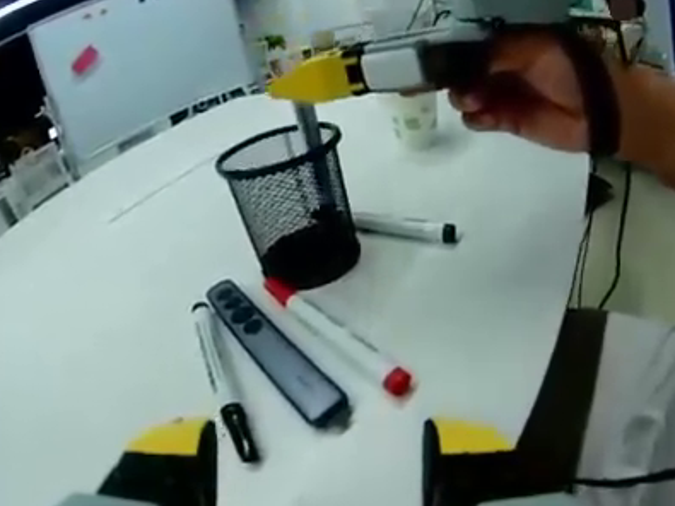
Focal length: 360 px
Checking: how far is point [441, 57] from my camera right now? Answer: 158 millimetres.
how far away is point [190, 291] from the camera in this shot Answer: 289 millimetres.
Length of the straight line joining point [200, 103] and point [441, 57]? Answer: 1431 millimetres.
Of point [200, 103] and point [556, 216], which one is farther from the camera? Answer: Point [200, 103].
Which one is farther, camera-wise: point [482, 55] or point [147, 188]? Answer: Point [147, 188].
